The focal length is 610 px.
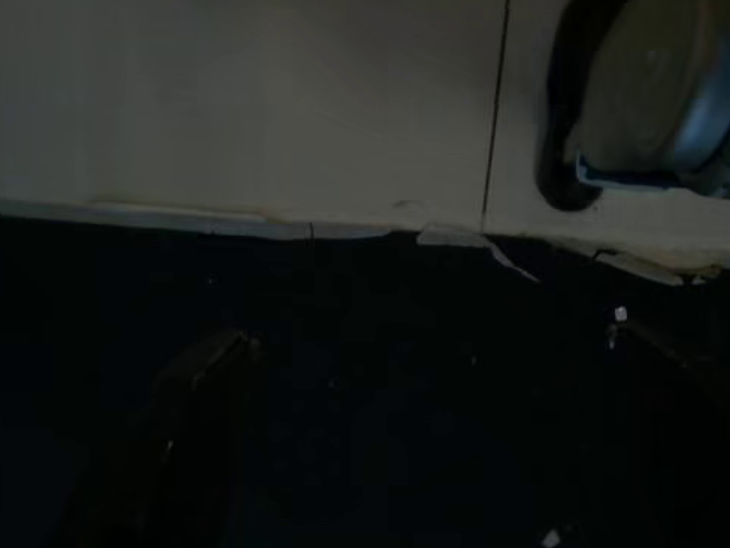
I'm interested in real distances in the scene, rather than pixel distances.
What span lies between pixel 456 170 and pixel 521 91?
9.5 cm

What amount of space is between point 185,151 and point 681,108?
0.500 metres

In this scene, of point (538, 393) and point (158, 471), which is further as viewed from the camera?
point (538, 393)

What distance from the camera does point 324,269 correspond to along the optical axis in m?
0.655

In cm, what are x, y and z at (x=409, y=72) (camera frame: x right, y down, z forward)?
(4.2, -18.6, 56.0)

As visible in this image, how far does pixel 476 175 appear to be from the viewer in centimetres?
59.3

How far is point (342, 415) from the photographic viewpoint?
2.324 feet

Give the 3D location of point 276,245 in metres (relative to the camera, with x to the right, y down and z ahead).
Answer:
(-0.093, -0.029, 0.654)

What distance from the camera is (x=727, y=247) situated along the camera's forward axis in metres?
0.589

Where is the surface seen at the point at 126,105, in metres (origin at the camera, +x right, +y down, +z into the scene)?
(-0.236, -0.167, 0.614)

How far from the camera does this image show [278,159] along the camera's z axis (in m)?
0.613

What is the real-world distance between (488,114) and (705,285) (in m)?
0.285

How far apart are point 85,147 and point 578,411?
594 millimetres

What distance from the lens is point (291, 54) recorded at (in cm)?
57.0

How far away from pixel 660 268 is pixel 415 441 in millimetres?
330

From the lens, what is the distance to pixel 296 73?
0.577 meters

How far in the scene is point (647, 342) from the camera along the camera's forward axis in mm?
97

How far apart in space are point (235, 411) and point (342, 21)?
1.701 feet

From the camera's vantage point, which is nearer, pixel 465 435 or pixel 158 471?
pixel 158 471

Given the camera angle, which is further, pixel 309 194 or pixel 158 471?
pixel 309 194

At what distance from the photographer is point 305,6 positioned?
552 millimetres
